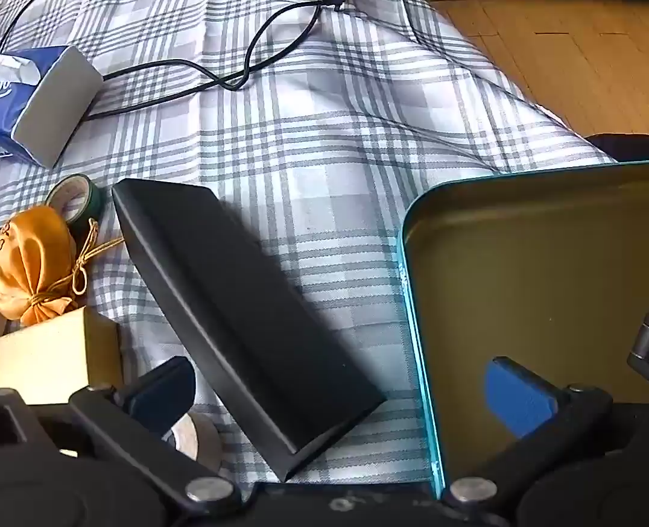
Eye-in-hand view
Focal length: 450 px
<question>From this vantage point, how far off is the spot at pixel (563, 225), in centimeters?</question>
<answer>25.8 cm</answer>
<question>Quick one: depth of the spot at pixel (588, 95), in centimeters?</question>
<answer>77.7 cm</answer>
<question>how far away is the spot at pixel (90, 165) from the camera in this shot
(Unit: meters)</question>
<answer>0.324 m</answer>
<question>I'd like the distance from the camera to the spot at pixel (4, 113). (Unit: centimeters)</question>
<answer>29.2 cm</answer>
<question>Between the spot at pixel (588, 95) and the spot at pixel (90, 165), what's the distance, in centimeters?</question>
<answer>90.8 cm</answer>
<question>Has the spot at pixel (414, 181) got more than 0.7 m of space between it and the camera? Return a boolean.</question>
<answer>false</answer>
